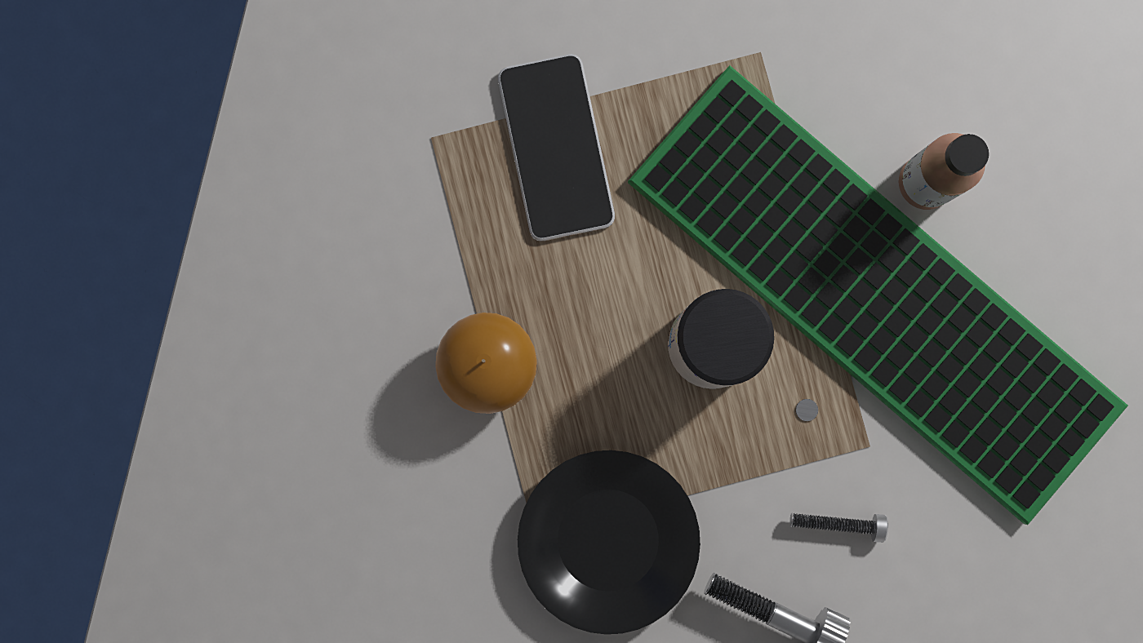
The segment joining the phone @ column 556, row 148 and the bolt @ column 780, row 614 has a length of 0.42 m.
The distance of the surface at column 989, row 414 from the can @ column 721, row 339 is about 0.26 m.
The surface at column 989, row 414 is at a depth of 1.21 m.
